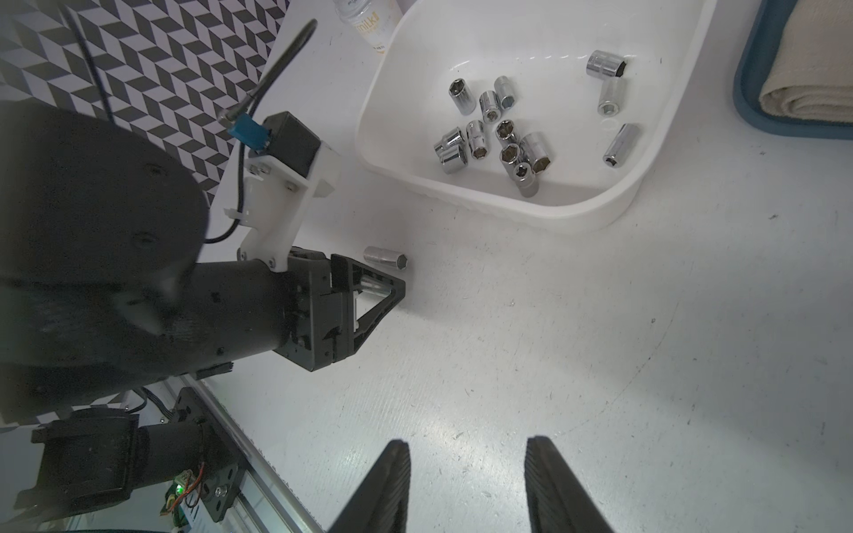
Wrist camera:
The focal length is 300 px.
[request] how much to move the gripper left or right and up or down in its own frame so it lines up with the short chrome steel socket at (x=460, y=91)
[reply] Right 12 mm and up 106 mm.
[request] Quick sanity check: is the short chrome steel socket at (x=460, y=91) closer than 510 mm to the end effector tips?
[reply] Yep.
